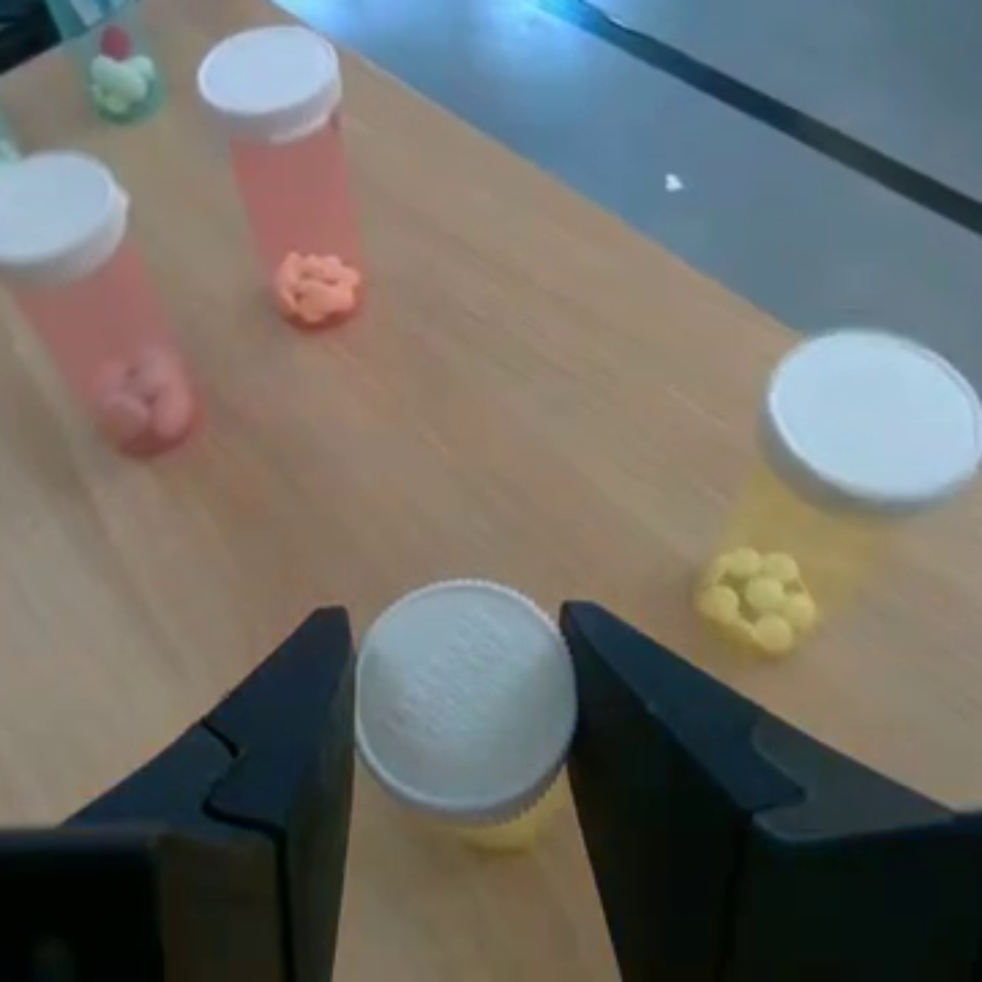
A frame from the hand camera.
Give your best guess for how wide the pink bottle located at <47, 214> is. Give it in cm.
2.4 centimetres
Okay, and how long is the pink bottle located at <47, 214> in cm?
6.5 centimetres
